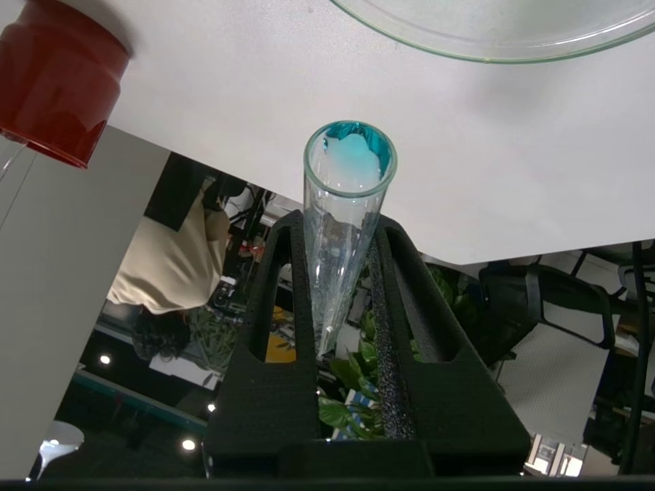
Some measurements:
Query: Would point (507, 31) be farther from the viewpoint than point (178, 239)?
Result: no
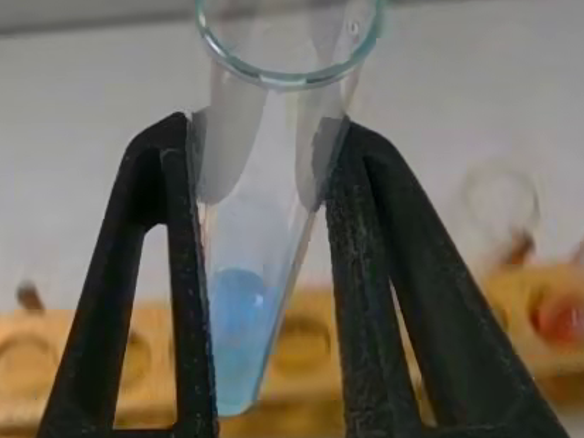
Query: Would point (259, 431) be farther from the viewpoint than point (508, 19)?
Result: no
